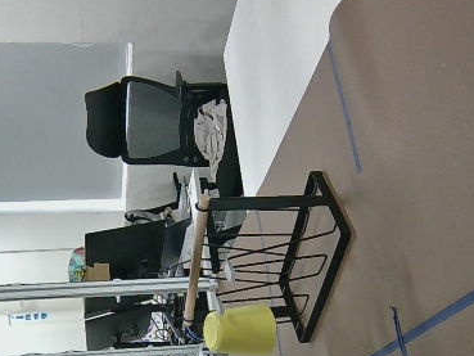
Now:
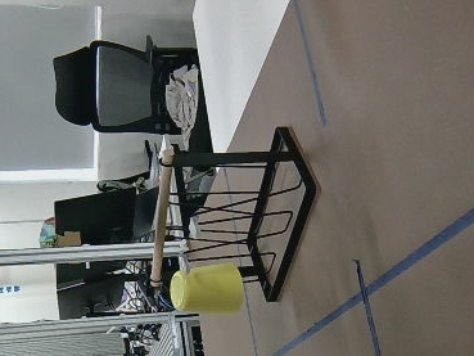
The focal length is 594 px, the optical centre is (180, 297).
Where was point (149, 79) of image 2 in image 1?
[178, 112]
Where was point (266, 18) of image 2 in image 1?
[298, 61]
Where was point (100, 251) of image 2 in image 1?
[131, 285]
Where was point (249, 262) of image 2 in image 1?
[282, 303]
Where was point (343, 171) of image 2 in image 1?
[379, 218]
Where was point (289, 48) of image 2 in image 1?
[324, 95]
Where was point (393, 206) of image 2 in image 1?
[431, 256]
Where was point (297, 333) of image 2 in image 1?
out of view
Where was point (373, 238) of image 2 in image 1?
[410, 286]
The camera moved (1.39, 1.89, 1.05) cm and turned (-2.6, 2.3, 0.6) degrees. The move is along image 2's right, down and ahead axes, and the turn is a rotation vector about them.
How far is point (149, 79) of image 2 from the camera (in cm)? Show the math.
In image 1: (178, 112)
Lens distortion: small
Corrected for the turn = (178, 112) rotated by (2.6, -2.3, -0.6) degrees = (152, 82)
Shift in x = 152 - 149 = 3 px, too small to triangulate
Depth by eye ≈ 323.9 cm
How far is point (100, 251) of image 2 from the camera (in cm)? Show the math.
In image 1: (131, 285)
Lens distortion: small
Corrected for the turn = (131, 285) rotated by (2.6, -2.3, -0.6) degrees = (107, 259)
Shift in y = 259 - 251 = 8 px, too small to triangulate
Depth by eye ≈ 142.0 cm
